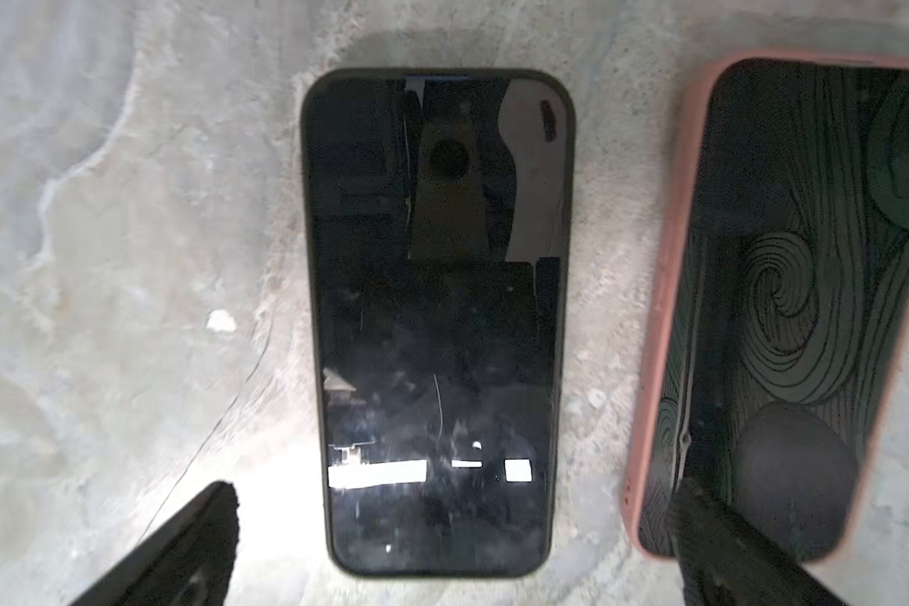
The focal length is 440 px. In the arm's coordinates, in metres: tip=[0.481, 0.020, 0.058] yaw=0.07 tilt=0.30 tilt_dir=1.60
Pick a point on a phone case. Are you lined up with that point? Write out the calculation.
Phone case: at (795, 418)
Spot straight below the gripper: (442, 406)
Gap right in the image ≈ 0.108 m
Gap up in the image ≈ -0.004 m
Image right, in the arm's axes = (cos(yaw), sin(yaw)) = (cos(0.07), sin(0.07)) = (0.998, 0.070)
Image up, in the arm's axes = (-sin(yaw), cos(yaw)) = (-0.070, 0.998)
Move = gap right × image right + gap up × image up = 0.108 × (0.998, 0.070) + (-0.004) × (-0.070, 0.998) = (0.108, 0.004) m
Goal = tip + move = (0.481, 0.020) + (0.108, 0.004) = (0.589, 0.024) m
Length of the move = √(0.108² + 0.004²) = 0.108 m
Lined up (within 0.02 m)? 0.108 ≥ 0.02, so no
